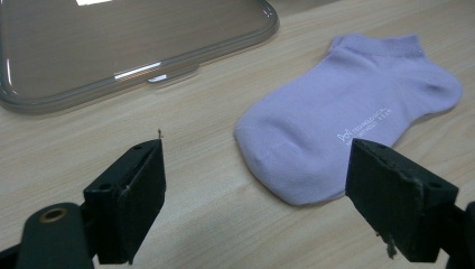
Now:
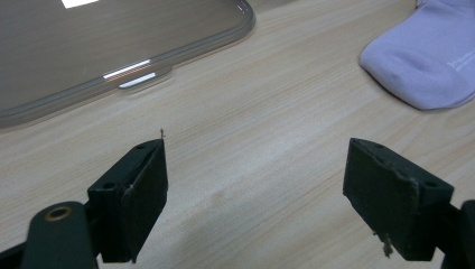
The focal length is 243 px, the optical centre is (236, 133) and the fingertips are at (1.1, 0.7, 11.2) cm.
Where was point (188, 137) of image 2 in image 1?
[213, 132]
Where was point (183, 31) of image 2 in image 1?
[208, 32]
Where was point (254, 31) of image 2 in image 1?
[278, 35]
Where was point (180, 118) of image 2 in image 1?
[206, 114]
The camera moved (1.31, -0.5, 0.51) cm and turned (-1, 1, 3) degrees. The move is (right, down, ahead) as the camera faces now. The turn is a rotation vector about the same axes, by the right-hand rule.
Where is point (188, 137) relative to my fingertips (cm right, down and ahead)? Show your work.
Same point in image 1: (213, 132)
Lens distortion: small
With the camera's turn undone = (213, 132) rotated by (1, -1, -3) degrees = (209, 129)
Disparity in x = 209 - 188 = 21 px
Pixels from centre = 209 - 236 = -27 px
Depth = (focal length × move right - pixels from centre × move ahead) / disparity = (243 × 1.31 - (-27) × 0.51) / 21 = (318.33 - (-13.77)) / 21 = 332.1 / 21 = 15.8 cm
Right of the camera = (x - centre x) × depth / focal length = (188 - 236) × 15.8 / 243 = -3.1 cm
Down from the camera = (y - centre y) × depth / focal length = (137 - 133) × 15.8 / 243 = 0.3 cm
Offset = (right, down, depth) - fingertips = (-3.1, 0.3, 15.8) - (1.1, 0.7, 11.2) = (-4.2, -0.4, 4.6) cm
Is that point where the fingertips would close? no
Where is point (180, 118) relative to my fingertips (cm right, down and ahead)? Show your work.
Same point in image 1: (206, 114)
Lens distortion: small
With the camera's turn undone = (206, 114) rotated by (1, -1, -3) degrees = (201, 111)
Disparity in x = 201 - 180 = 21 px
Pixels from centre = 201 - 236 = -35 px
Depth = (focal length × move right - pixels from centre × move ahead) / disparity = (243 × 1.31 - (-35) × 0.51) / 21 = (318.33 - (-17.85)) / 21 = 336.18 / 21 = 16.0 cm
Right of the camera = (x - centre x) × depth / focal length = (180 - 236) × 16.0 / 243 = -3.7 cm
Down from the camera = (y - centre y) × depth / focal length = (118 - 133) × 16.0 / 243 = -1.0 cm
Offset = (right, down, depth) - fingertips = (-3.7, -1.0, 16.0) - (1.1, 0.7, 11.2) = (-4.8, -1.7, 4.8) cm
Is that point where the fingertips would close? no
